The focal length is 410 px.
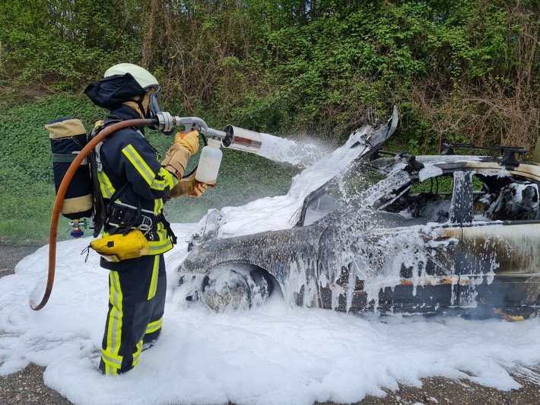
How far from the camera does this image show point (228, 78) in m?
8.86

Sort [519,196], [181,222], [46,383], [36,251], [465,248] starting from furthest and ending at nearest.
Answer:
[181,222] > [36,251] > [519,196] > [465,248] > [46,383]

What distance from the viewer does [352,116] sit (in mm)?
8234

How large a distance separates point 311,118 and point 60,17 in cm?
702

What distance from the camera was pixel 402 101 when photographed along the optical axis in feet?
27.2

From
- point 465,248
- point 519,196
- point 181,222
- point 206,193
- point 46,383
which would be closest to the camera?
point 46,383

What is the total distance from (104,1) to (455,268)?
1053cm

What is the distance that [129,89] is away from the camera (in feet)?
8.15

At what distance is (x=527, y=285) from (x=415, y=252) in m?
0.96

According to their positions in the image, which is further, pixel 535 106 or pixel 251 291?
pixel 535 106

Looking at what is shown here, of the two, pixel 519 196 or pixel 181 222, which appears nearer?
pixel 519 196

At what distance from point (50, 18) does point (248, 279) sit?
10184 millimetres

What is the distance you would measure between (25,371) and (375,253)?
2.69 metres

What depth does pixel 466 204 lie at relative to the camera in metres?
3.26

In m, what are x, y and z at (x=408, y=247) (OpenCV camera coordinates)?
(1.10, 0.36, 3.22)

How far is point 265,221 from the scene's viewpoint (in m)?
3.67

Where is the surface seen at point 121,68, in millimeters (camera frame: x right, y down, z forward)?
(-949, -856, 2584)

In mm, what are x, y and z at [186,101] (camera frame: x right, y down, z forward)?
(-1852, -2241, 9008)

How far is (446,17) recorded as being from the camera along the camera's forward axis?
28.7ft

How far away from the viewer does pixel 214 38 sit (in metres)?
9.16

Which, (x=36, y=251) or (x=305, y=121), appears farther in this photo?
(x=305, y=121)

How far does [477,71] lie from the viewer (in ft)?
26.8

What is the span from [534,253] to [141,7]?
957 cm
